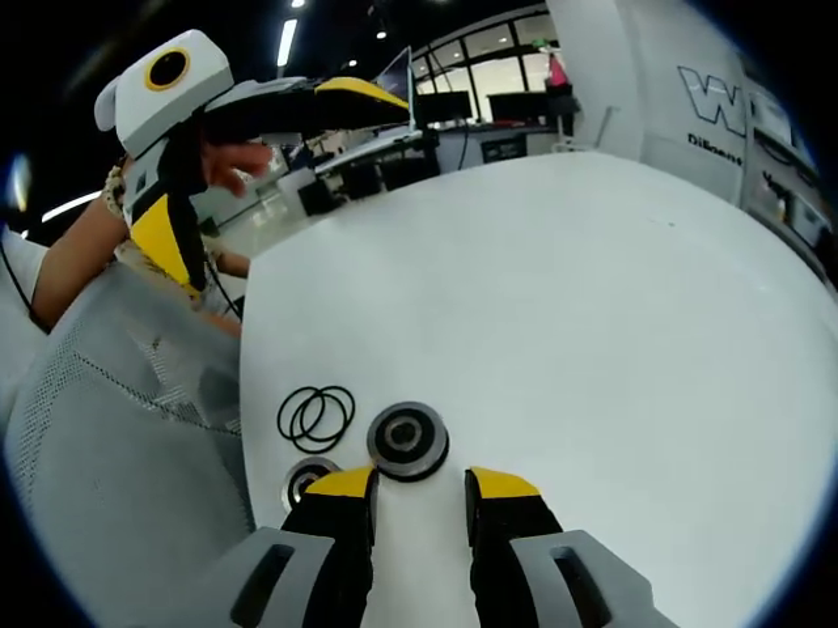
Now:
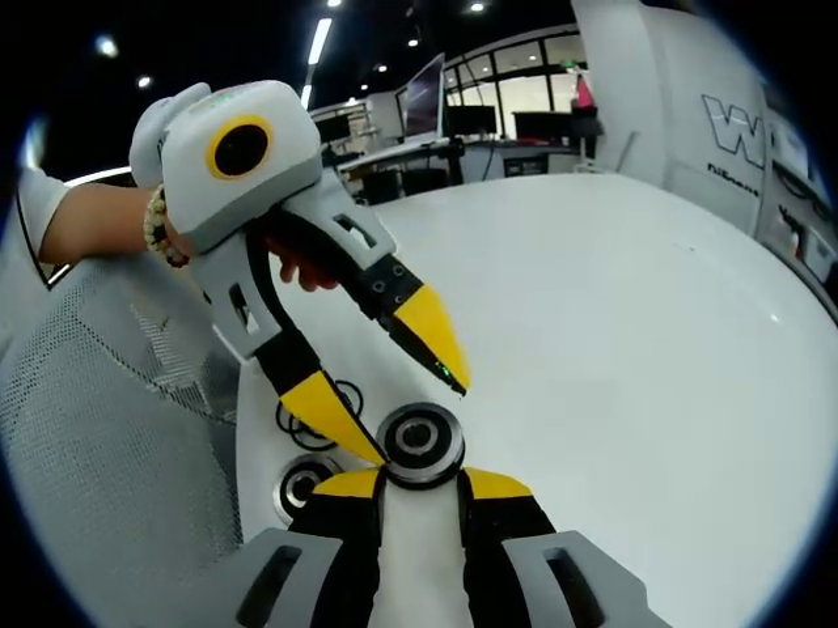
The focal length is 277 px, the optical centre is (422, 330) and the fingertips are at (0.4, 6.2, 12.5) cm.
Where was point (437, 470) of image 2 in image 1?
[425, 463]
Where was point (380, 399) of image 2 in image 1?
[370, 400]
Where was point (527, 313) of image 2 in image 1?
[507, 302]
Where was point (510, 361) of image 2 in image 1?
[491, 352]
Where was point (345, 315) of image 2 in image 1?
[331, 317]
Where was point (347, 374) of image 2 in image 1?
[337, 378]
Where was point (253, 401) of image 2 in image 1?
[255, 410]
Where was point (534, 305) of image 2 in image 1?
[514, 294]
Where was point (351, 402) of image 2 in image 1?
[344, 405]
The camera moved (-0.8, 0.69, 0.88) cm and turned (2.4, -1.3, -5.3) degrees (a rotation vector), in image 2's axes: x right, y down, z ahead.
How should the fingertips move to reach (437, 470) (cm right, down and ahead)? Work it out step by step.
Match in image 1: (425, 463)
Lens distortion: too large to triangulate
Depth by eye ~ 10.8 cm
Right of the camera ~ 0.6 cm
Down from the camera ~ 6.0 cm
From the fingertips = (right, down, depth) - fingertips = (0.6, 6.0, 10.8) - (0.4, 6.2, 12.5) = (0.2, -0.2, -1.7) cm
Between the fingers? yes
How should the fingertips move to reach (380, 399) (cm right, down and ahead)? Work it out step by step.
Match in image 1: (370, 400)
Lens distortion: small
Without the rotation = (370, 400) rotated by (-2.4, 1.3, 5.3) degrees = (369, 407)
Disparity in x = 369 - 380 = -11 px
Pixels from centre = 369 - 422 = -53 px
Depth = (focal length * move right - pixels from centre * move ahead) / disparity = (277 * (-0.8) - (-53) * 0.88) / (-11) = (-221.6 - (-46.64)) / (-11) = -174.96 / (-11) = 15.9 cm
Right of the camera ~ -2.5 cm
Down from the camera ~ 4.1 cm
From the fingertips = (right, down, depth) - fingertips = (-2.5, 4.1, 15.9) - (0.4, 6.2, 12.5) = (-2.9, -2.1, 3.4) cm
Between the fingers? no
